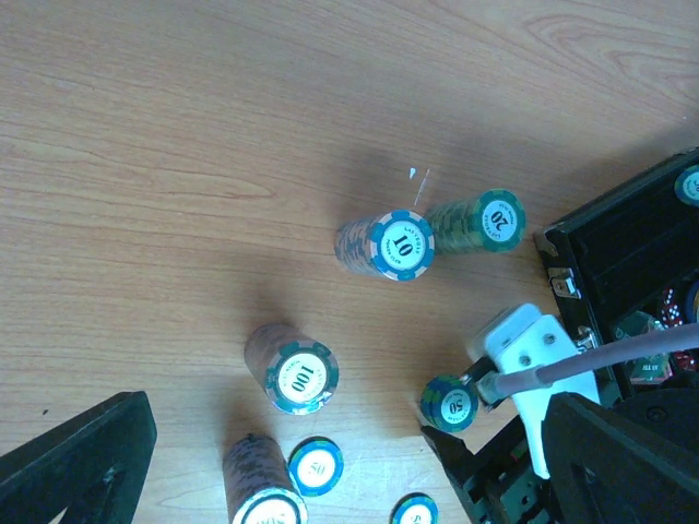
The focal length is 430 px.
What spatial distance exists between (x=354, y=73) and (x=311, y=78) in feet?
0.104

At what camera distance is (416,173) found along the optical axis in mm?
317

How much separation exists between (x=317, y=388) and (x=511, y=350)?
10.2cm

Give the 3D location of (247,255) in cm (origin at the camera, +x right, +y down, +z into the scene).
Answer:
(-6.4, -0.5, 27.8)

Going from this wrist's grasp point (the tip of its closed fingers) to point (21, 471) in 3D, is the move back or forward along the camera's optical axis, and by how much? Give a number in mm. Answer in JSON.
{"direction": "back", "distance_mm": 35}

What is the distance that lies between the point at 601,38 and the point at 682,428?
1.198ft

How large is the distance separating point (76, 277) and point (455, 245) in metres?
0.233

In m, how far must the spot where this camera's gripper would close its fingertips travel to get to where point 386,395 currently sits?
0.229

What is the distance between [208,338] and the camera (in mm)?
271

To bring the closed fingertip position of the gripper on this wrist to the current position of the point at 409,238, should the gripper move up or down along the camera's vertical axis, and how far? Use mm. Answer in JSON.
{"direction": "up", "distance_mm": 49}

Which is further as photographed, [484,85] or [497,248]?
[484,85]

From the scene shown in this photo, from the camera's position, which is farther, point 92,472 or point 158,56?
point 158,56

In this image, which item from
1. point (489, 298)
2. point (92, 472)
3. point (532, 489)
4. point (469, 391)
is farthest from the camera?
point (489, 298)

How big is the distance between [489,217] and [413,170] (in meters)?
0.079

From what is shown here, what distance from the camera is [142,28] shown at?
0.254 metres

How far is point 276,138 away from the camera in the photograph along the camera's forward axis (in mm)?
282

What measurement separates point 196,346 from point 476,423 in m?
0.225

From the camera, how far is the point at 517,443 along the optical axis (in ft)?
0.778

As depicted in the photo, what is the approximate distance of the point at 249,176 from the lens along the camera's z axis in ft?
0.909

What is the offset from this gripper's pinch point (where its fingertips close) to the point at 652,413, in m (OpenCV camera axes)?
(0.107, 0.018, 0.052)

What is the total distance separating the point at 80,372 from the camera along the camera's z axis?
9.71 inches

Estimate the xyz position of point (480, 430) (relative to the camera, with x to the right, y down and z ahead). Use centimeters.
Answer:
(10.8, 13.4, 34.1)

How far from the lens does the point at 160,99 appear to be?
0.847 ft

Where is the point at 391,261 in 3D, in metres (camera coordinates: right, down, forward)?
(0.026, -0.002, 0.238)

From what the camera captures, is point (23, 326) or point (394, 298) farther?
point (394, 298)

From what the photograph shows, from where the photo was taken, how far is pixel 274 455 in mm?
258

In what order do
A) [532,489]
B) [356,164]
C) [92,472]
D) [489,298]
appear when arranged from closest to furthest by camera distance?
[92,472] → [532,489] → [356,164] → [489,298]
